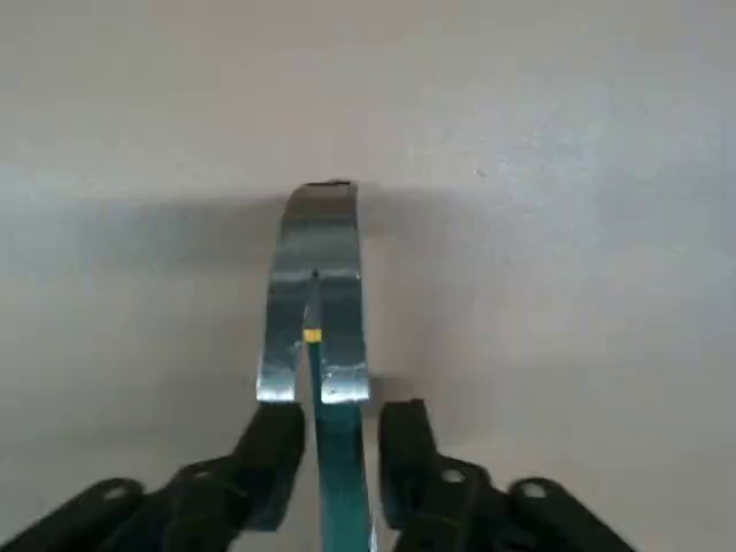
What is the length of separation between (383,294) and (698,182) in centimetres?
13.7

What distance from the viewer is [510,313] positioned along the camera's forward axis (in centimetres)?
19.0

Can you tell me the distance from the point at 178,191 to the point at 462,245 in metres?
0.12

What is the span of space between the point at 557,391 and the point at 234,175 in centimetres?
16.7

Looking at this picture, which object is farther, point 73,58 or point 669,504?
point 669,504

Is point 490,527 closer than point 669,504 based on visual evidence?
Yes

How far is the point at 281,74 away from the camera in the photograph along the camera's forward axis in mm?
176

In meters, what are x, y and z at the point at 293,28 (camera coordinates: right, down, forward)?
(-0.031, -0.099, 0.174)

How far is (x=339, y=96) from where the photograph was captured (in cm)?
17.7

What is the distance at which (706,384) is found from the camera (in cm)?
19.3

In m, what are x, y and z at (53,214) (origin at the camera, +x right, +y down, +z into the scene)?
(-0.135, -0.028, 0.187)

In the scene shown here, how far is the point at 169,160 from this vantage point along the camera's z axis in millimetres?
182

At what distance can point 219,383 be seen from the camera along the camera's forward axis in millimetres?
197

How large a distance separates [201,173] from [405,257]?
0.299 feet

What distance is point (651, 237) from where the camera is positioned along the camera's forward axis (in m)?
0.18

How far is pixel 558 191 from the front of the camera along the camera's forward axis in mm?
181

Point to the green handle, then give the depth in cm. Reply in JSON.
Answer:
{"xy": [340, 484], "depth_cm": 12.7}
